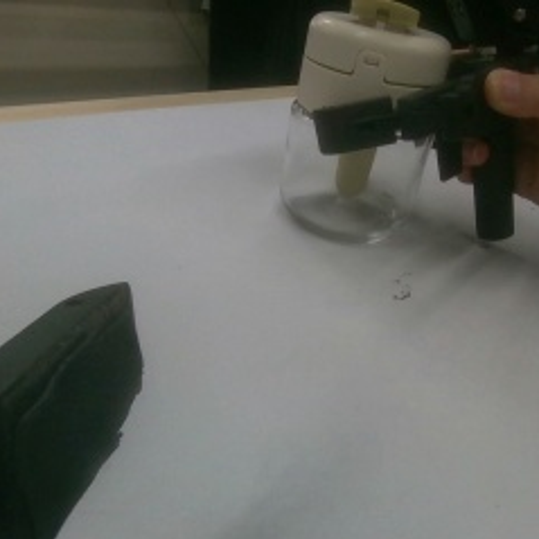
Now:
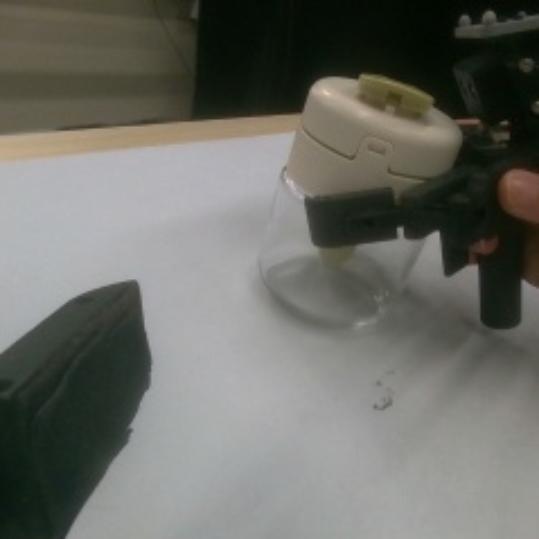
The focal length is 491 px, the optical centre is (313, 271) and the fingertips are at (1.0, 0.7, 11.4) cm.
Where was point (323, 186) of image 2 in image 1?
[328, 101]
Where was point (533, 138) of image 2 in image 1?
[518, 53]
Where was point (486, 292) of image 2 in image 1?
[480, 207]
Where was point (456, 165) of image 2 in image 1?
[448, 78]
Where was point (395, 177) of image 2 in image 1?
[392, 86]
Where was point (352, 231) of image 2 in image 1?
[356, 135]
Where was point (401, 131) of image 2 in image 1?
[392, 42]
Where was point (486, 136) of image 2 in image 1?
[475, 54]
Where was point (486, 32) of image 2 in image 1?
out of view
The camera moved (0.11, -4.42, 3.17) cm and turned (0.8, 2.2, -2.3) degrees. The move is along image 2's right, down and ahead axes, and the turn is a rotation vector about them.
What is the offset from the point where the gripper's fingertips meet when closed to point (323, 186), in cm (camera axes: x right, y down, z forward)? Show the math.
Match in image 1: (328, 101)
Lens distortion: small
Without the rotation = (328, 101) rotated by (-0.8, -2.2, 2.3) degrees = (316, 109)
Shift in y = 109 - 186 = -77 px
Pixels from centre = 109 - 271 = -162 px
Depth = (focal length · move down - pixels from centre · move ahead) / shift = (491 · (-4.42) - (-162) · 3.17) / (-77) = (-2170.22 - (-513.54)) / (-77) = -1656.68 / (-77) = 21.5 cm
Right of the camera = (x - centre x) · depth / focal length = (323 - 313) · 21.5 / 491 = 0.4 cm
Down from the camera = (y - centre y) · depth / focal length = (186 - 271) · 21.5 / 491 = -3.7 cm
From the fingertips = (right, down, depth) - fingertips = (0.4, -3.7, 21.5) - (1.0, 0.7, 11.4) = (-0.6, -4.4, 10.1) cm
Would closing now pinch that exact spot? no
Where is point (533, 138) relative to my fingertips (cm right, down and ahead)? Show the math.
Match in image 1: (518, 53)
Lens distortion: small
Without the rotation = (518, 53) rotated by (-0.8, -2.2, 2.3) degrees = (503, 72)
Shift in y = 72 - 138 = -66 px
Pixels from centre = 72 - 271 = -199 px
Depth = (focal length · move down - pixels from centre · move ahead) / shift = (491 · (-4.42) - (-199) · 3.17) / (-66) = (-2170.22 - (-630.83)) / (-66) = -1539.39 / (-66) = 23.3 cm
Right of the camera = (x - centre x) · depth / focal length = (533 - 313) · 23.3 / 491 = 10.4 cm
Down from the camera = (y - centre y) · depth / focal length = (138 - 271) · 23.3 / 491 = -6.3 cm
From the fingertips = (right, down, depth) - fingertips = (10.4, -6.3, 23.3) - (1.0, 0.7, 11.4) = (9.4, -7.0, 11.9) cm
Would closing now pinch that exact spot? no
